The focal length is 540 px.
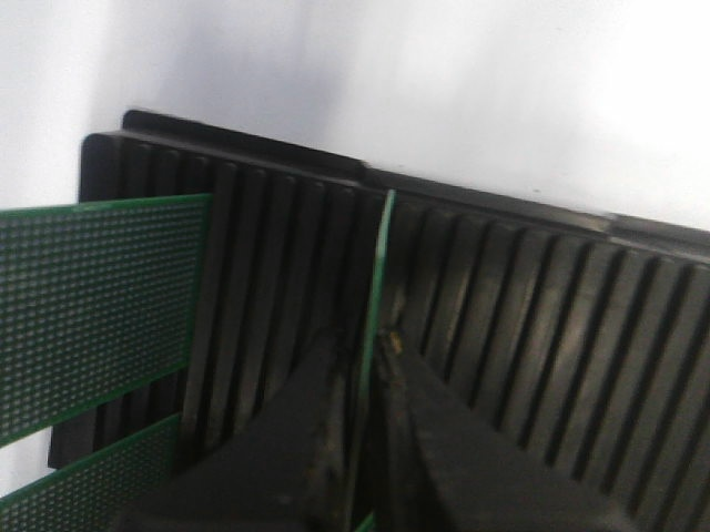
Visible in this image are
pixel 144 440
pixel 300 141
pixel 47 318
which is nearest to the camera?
pixel 47 318

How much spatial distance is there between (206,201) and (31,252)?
5.4 centimetres

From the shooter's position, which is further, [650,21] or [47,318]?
[650,21]

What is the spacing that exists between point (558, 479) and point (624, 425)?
11.9 cm

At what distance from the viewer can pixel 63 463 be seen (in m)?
0.20

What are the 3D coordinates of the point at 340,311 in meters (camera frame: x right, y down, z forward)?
(-0.005, 0.022, 0.170)

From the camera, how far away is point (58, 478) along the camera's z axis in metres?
0.15

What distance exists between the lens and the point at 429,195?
6.80 inches

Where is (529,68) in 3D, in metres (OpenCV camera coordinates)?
(0.059, -0.059, 0.185)

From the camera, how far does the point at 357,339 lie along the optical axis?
0.562ft

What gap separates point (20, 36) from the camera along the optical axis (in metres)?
0.21

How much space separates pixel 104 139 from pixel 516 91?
0.14 meters

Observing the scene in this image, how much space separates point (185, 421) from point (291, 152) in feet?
0.33

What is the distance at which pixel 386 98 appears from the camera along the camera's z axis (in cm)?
19.3

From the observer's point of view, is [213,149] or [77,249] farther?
[213,149]

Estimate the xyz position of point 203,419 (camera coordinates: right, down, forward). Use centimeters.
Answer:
(-5.2, 6.1, 18.6)

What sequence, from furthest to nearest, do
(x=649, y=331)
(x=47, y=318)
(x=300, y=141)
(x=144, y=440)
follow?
1. (x=300, y=141)
2. (x=144, y=440)
3. (x=649, y=331)
4. (x=47, y=318)

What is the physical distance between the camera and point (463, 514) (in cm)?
5.2

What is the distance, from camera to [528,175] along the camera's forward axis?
7.42 inches

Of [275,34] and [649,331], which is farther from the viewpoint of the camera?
[275,34]

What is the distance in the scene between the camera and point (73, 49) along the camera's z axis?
0.683 ft

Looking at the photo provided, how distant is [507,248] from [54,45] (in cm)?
18.4

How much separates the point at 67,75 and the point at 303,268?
0.12m
